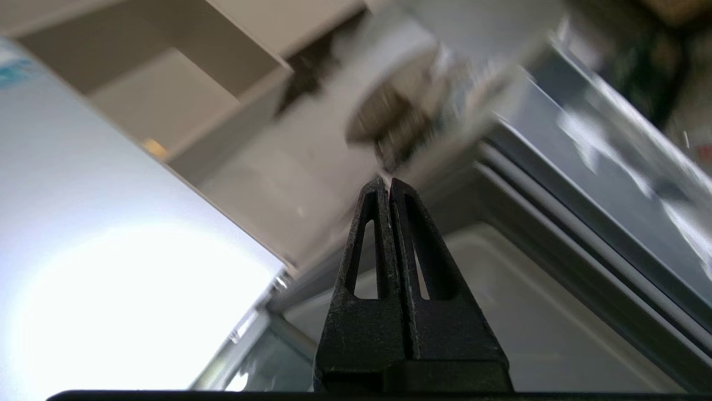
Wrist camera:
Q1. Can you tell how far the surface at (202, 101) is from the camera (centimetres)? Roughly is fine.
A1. 140 cm

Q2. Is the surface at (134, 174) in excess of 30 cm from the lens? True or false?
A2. true

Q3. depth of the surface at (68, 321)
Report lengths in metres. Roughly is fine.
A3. 0.48 m

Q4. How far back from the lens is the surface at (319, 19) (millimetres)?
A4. 1438 mm

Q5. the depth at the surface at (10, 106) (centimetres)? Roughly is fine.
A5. 56 cm

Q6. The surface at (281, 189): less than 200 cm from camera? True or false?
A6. true

